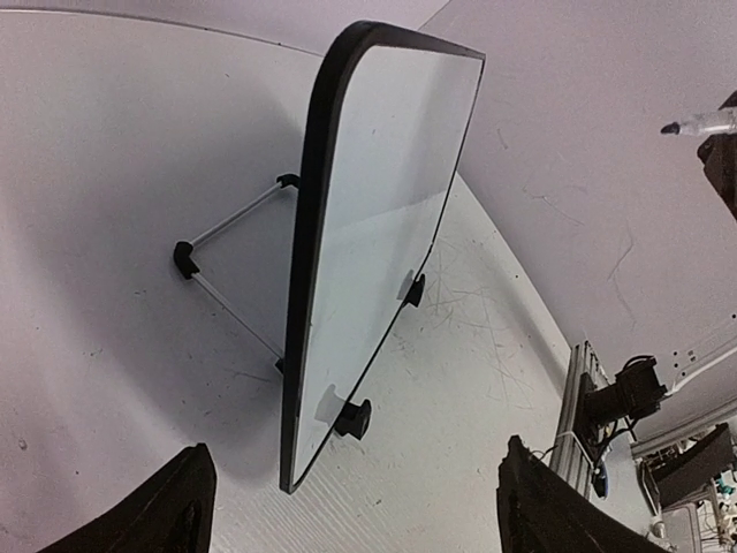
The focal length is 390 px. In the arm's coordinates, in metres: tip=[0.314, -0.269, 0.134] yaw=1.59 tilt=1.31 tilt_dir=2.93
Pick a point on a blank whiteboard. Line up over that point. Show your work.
Blank whiteboard: pixel (395, 89)
Where the gripper would land: (195, 505)
Error right in the image ≈ -0.034 m (as if seen from straight overhead; perspective puts the point's pixel right of the landing spot)
Error up in the image ≈ 0.080 m
Image right, in the arm's axes = (cos(yaw), sin(yaw)) = (cos(1.59), sin(1.59)) = (-0.019, 1.000)
Image up, in the arm's axes = (-sin(yaw), cos(yaw)) = (-1.000, -0.019)
Move = error right × image right + error up × image up = -0.034 × (-0.019, 1.000) + 0.080 × (-1.000, -0.019) = (-0.079, -0.036) m
Goal = tip + move = (0.314, -0.269) + (-0.079, -0.036) = (0.235, -0.305) m
Length of the move = √((-0.079)² + (-0.036)²) = 0.087 m
Already lined up (within 0.02 m)? 0.087 ≥ 0.02, so no
